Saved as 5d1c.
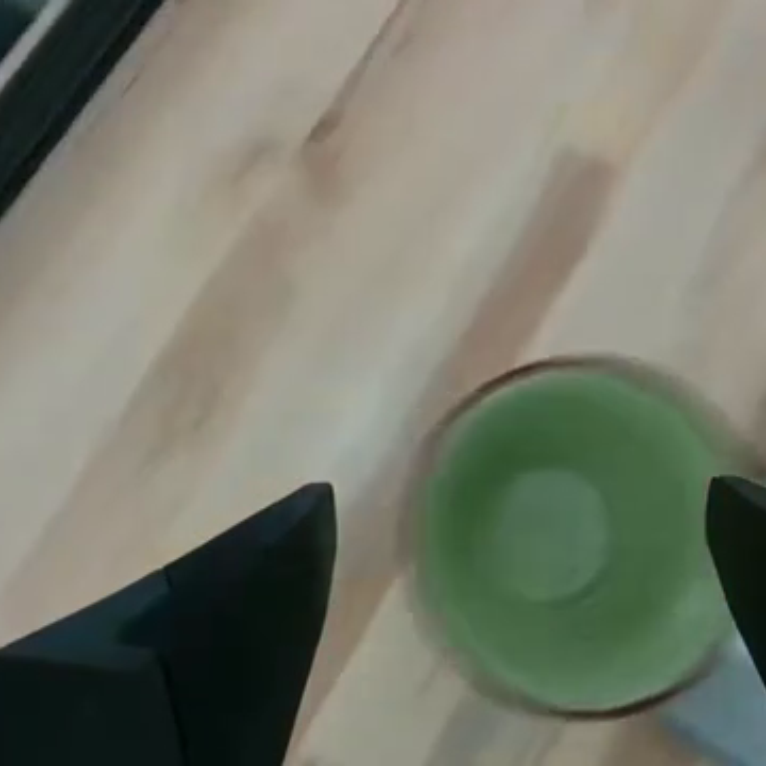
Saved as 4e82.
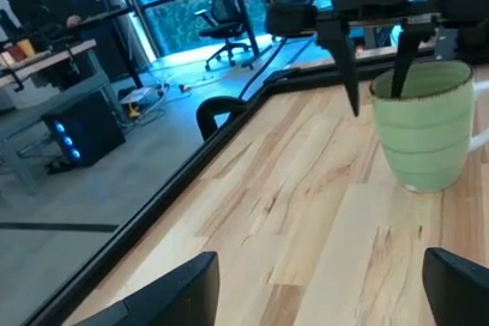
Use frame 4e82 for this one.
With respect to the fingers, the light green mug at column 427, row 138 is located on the right.
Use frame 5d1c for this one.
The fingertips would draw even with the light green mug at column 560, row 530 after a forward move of 5.0 centimetres.
